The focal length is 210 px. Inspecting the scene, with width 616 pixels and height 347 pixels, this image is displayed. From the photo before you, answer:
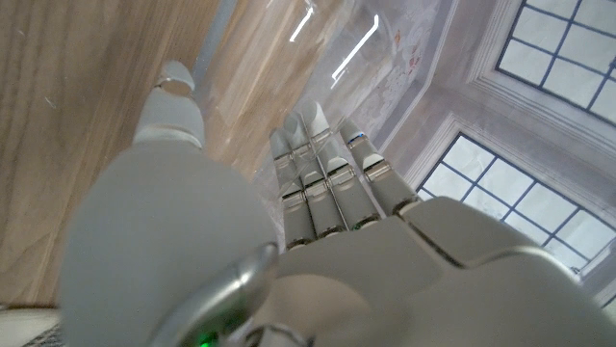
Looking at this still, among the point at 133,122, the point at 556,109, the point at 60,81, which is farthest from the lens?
the point at 556,109

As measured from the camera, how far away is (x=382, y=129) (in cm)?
42.9

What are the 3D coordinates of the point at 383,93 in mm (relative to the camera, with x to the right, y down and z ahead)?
(161, -158, 431)

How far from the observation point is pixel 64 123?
0.163 meters

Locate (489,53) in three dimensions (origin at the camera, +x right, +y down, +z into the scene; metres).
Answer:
(0.329, -0.203, 0.378)

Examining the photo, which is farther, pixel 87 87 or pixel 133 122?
pixel 133 122

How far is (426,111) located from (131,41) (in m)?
0.439

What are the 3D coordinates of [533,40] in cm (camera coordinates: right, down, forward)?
(38.6, -21.3, 35.9)

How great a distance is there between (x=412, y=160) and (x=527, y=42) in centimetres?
25.0

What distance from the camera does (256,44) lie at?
288 millimetres

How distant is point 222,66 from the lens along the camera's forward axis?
0.259 meters

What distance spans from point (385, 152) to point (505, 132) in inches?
7.67

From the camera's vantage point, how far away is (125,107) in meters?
0.193

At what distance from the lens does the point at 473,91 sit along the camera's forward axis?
38.4 centimetres

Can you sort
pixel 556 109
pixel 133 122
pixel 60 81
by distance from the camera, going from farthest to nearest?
1. pixel 556 109
2. pixel 133 122
3. pixel 60 81

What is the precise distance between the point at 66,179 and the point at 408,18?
552 mm

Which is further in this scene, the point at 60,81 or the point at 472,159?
the point at 472,159

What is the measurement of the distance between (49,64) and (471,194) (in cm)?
53.4

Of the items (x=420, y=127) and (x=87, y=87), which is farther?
(x=420, y=127)

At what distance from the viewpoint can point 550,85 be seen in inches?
13.81

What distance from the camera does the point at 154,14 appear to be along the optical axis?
0.174 meters

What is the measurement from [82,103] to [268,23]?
0.219 meters

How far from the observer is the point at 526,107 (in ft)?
1.179
